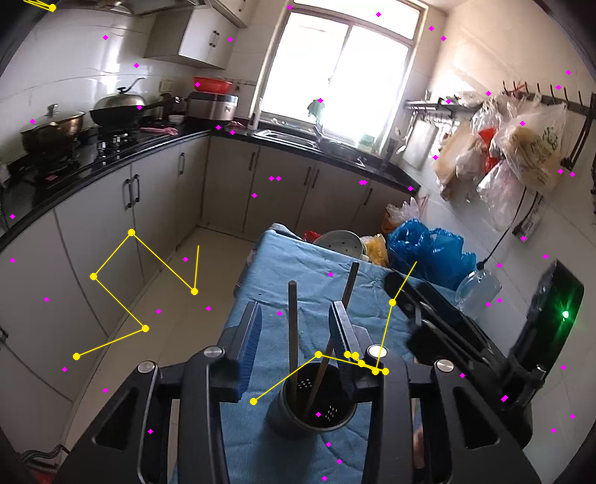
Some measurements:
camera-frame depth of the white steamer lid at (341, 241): 0.945 metres
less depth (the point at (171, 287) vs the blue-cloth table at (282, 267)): the blue-cloth table at (282, 267)
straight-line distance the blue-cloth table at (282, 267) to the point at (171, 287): 0.967 metres
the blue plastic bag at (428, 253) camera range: 0.768 metres
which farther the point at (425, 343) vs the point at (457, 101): the point at (457, 101)
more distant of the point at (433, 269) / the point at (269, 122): the point at (269, 122)
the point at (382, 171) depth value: 1.466 metres
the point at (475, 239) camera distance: 0.748 metres
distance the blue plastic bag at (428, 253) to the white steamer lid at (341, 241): 0.366 metres
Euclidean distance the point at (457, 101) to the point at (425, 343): 1.291 metres
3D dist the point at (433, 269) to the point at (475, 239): 0.266 metres
